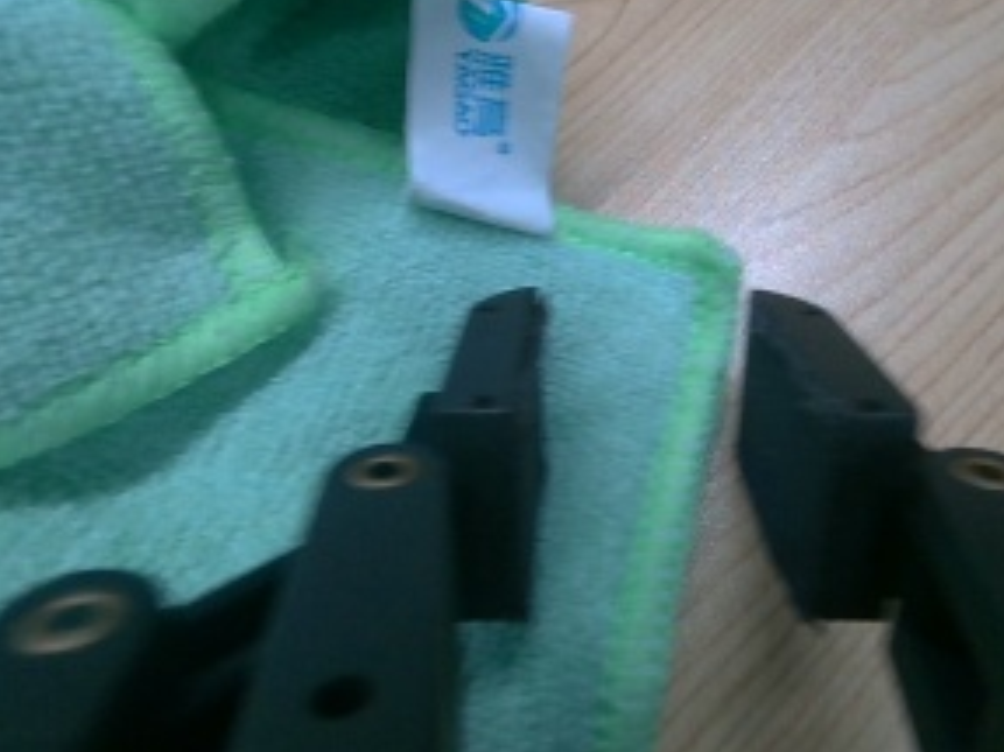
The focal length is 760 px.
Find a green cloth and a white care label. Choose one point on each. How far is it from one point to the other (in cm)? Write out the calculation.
Green cloth: pixel (166, 299), depth ≈ 10.1 cm
White care label: pixel (488, 43), depth ≈ 10.7 cm
Offset in the image plane ≈ 5.6 cm
Depth offset = 10.7 - 10.1 = 0.6 cm
Straight-line distance = √(offset in the image plane² + depth offset²) = √(5.6² + 0.6²) = 5.6 cm
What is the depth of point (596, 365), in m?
0.103
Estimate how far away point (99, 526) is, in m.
0.085
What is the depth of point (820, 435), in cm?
7.4
